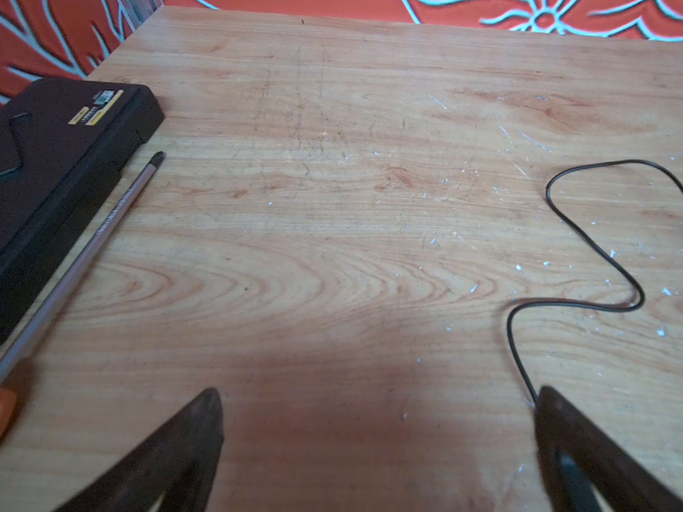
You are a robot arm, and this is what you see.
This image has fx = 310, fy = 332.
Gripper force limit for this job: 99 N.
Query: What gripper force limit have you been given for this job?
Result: My gripper force limit for this job is 99 N.
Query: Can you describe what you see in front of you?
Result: I'm looking at a wood-grain tabletop scattered with small pale specks, with the dark tips of my gripper at the bottom edge. On the left are a black case with a label and a long metal-shafted tool with an orange handle, and a thin black wire curves across the right side. Behind the table is a red surface with pale raised floral patterns.
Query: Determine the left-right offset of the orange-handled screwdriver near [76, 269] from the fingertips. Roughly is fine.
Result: Left 0.17 metres
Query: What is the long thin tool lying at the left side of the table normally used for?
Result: Turning screws.
